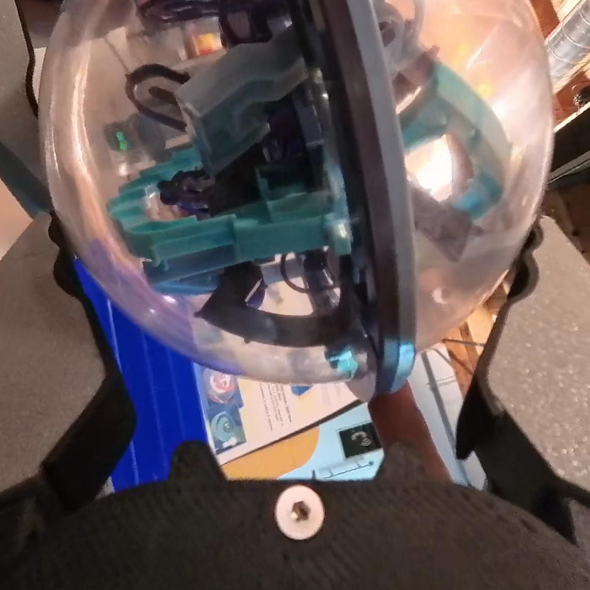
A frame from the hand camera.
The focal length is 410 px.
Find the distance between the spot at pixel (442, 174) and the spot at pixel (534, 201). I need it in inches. 1.2 inches
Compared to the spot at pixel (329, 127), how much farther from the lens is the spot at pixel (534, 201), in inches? 0.9 inches
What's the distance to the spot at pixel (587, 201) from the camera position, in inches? 119.8 inches
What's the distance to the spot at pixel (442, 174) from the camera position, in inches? 3.3 inches
